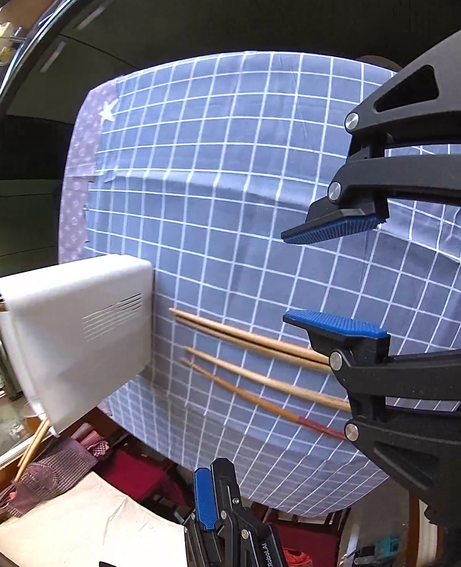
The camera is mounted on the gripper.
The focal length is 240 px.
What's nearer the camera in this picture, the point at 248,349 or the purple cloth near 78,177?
The point at 248,349.
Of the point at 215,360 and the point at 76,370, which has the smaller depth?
The point at 76,370.
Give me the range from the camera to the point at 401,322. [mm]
~159 millimeters.
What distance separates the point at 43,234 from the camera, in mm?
~1302 millimeters.
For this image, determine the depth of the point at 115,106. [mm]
~216 millimeters.
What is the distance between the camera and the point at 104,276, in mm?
~179 millimeters.
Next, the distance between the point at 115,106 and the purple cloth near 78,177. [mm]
~113 millimeters.
